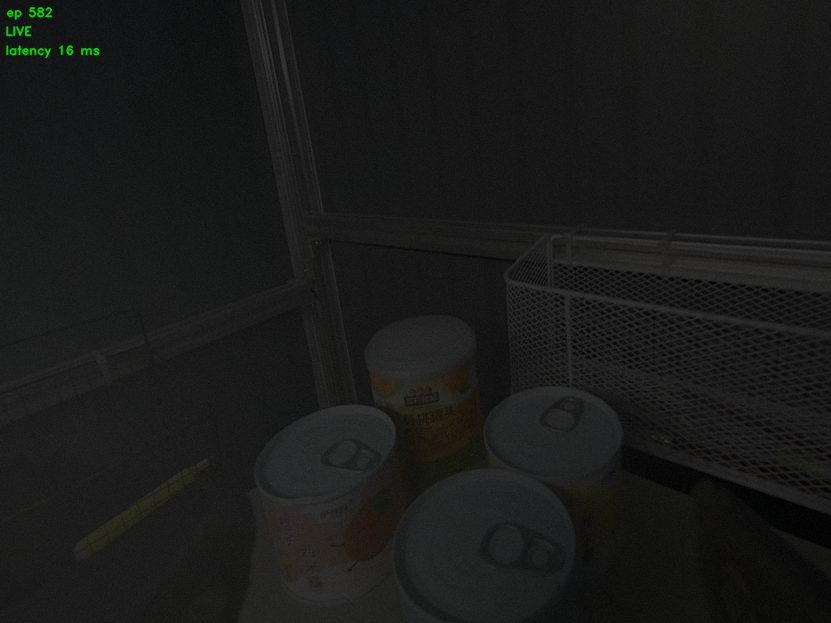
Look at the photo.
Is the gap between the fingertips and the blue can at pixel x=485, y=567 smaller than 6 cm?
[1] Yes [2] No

[2]

